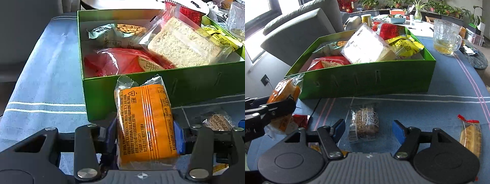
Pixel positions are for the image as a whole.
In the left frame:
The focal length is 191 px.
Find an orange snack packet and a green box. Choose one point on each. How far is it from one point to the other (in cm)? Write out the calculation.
Orange snack packet: at (146, 124), depth ≈ 12.7 cm
Green box: at (193, 81), depth ≈ 24.3 cm
Difference in the image plane ≈ 6.9 cm
Depth difference = 24.3 - 12.7 = 11.6 cm
Distance = sqrt(difference in the image plane^2 + depth difference^2) = sqrt(6.9^2 + 11.6^2) = 13.5 cm
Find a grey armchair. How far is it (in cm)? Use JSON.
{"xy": [3, 4], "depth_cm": 43.8}
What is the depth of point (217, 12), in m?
1.169
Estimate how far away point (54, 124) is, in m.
0.215
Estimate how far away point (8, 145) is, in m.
0.175
